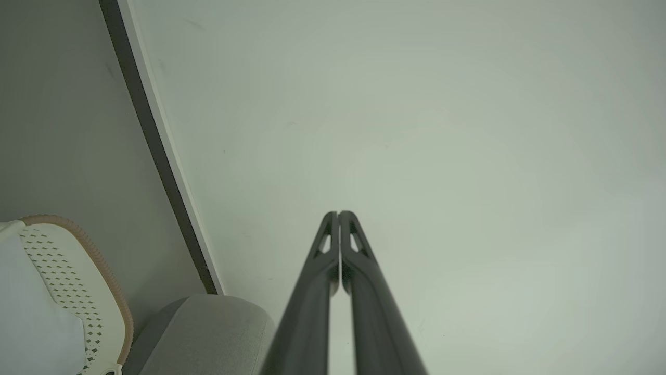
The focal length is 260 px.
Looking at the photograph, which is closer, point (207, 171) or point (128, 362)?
point (128, 362)

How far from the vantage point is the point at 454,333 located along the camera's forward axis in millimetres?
1044

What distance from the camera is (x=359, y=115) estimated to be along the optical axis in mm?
600

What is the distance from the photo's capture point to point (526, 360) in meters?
1.137

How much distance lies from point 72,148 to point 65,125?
1.68 inches

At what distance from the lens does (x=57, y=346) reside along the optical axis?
375mm

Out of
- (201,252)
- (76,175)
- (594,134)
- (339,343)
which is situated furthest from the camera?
(339,343)

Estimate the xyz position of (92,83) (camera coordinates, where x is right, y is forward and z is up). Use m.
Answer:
(-0.492, 0.491, 0.235)

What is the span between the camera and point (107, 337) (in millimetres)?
413

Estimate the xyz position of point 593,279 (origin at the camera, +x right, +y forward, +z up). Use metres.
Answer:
(0.921, 0.848, -0.288)

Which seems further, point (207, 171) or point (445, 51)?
point (207, 171)

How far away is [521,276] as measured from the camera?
85.5cm

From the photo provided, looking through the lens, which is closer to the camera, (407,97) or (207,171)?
(407,97)

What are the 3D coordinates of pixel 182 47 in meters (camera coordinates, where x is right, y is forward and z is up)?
(-0.328, 0.534, 0.327)

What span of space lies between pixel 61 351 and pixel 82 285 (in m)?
0.116

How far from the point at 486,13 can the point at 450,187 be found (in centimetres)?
39.6

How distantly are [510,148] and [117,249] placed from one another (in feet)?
3.196

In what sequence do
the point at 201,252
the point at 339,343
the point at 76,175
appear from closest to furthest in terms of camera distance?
the point at 76,175
the point at 201,252
the point at 339,343

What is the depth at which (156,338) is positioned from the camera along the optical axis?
563 mm

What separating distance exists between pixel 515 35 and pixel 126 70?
2.788 ft

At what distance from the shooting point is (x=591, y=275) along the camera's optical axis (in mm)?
836

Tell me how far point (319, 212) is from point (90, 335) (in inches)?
21.41

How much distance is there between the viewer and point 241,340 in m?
0.574
